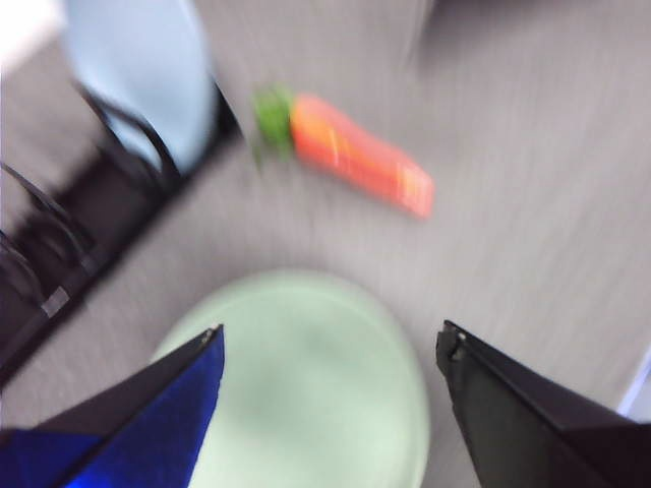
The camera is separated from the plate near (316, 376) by 32.7 cm.
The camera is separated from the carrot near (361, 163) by 39.2 cm.
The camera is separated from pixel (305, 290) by 36.2 cm.
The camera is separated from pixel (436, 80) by 43.2 cm.
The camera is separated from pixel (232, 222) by 41.1 cm.
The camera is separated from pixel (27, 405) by 36.9 cm.
